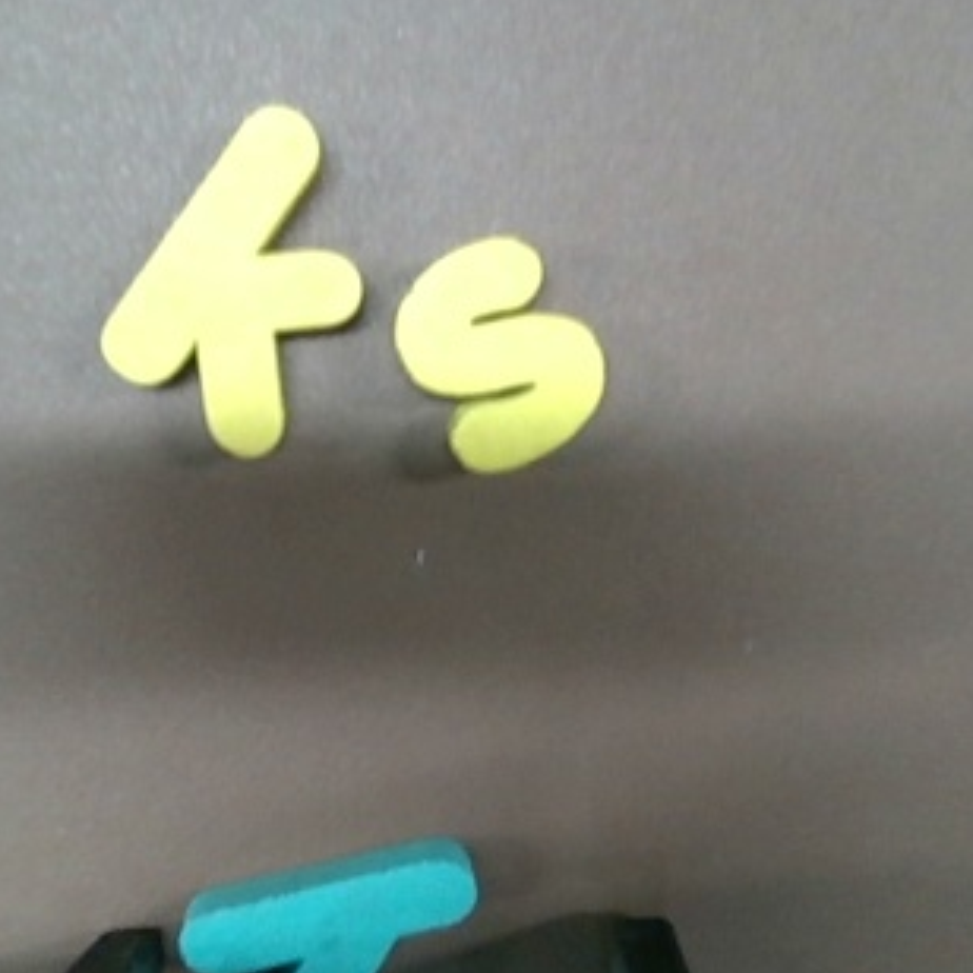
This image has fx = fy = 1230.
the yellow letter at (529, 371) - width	1.6 centimeters
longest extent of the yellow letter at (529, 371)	2.4 centimeters
